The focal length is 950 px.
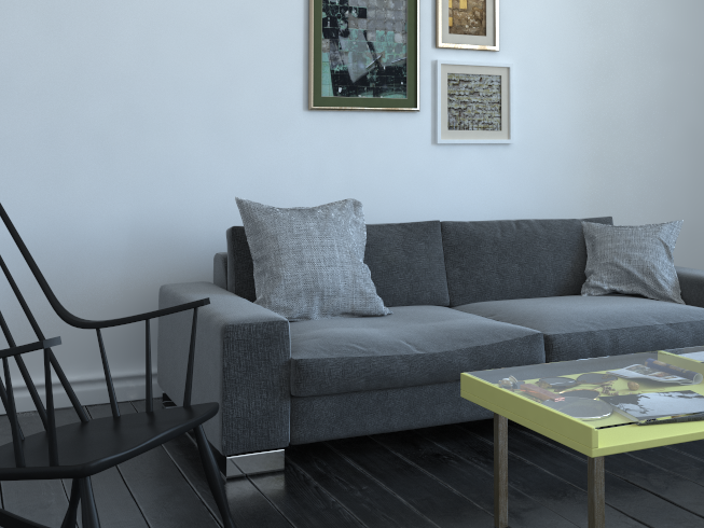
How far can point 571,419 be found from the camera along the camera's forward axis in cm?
221

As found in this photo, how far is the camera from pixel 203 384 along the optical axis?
10.8ft

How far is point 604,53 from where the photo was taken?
4868mm

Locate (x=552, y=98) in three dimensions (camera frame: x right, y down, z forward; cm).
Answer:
(103, -84, 477)

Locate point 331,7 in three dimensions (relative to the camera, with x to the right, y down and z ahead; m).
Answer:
(-0.10, -1.18, 4.27)

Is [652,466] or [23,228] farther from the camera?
[23,228]

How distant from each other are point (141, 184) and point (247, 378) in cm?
130

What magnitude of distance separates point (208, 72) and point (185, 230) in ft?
2.24

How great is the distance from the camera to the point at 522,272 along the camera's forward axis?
427cm

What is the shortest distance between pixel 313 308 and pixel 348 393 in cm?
48

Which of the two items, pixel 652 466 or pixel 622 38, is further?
pixel 622 38

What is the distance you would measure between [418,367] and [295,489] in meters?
0.57

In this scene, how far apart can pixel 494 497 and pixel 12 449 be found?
1.23 m

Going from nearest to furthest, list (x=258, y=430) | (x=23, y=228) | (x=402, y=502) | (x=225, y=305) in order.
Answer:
(x=402, y=502), (x=258, y=430), (x=225, y=305), (x=23, y=228)

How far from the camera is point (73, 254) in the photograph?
398 centimetres

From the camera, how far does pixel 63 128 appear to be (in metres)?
3.90

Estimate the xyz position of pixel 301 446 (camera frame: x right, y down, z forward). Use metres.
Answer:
(-0.17, 0.62, 3.45)

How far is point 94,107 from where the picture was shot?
394cm

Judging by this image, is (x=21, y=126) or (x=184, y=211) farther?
(x=184, y=211)

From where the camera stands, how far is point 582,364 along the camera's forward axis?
10712 millimetres

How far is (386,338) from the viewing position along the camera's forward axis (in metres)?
3.36

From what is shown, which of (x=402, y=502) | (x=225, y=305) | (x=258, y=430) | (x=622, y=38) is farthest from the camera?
(x=622, y=38)

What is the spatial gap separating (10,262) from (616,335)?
2367mm
